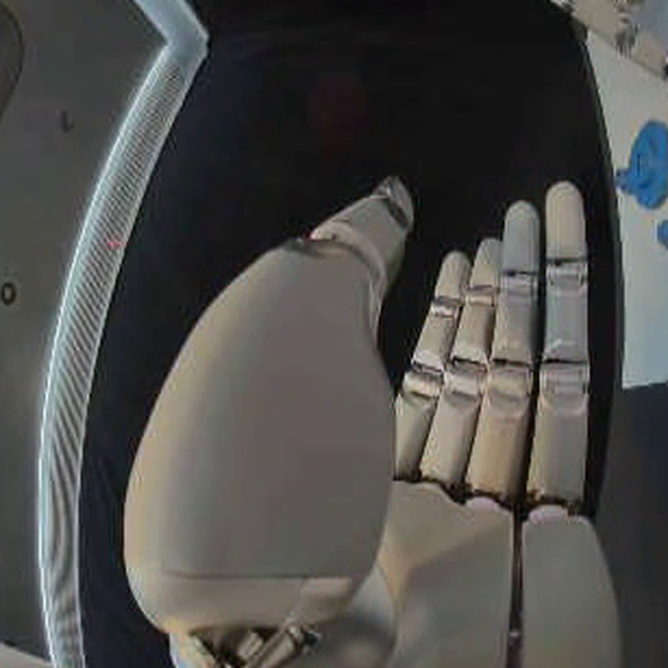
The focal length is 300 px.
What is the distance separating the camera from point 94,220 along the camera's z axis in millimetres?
1131

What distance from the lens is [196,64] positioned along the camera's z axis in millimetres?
1501

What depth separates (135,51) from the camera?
117.1 cm

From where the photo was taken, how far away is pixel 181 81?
1.438 m

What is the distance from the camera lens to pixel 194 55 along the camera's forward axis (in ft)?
4.918

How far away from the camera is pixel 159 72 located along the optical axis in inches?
53.83
